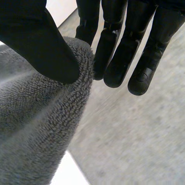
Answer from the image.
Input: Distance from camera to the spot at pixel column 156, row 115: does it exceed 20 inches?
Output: yep
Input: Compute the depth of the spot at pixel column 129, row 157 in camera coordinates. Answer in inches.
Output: 24.3 inches or so.
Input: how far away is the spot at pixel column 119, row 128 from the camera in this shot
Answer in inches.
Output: That's 26.1 inches.
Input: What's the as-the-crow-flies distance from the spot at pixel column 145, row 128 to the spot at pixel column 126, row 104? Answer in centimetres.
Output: 12.5 centimetres or so.
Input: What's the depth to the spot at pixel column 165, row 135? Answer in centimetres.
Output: The spot at pixel column 165, row 135 sits about 59.3 centimetres away.
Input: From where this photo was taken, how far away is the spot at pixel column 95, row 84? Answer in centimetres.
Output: I'd estimate 76.0 centimetres.
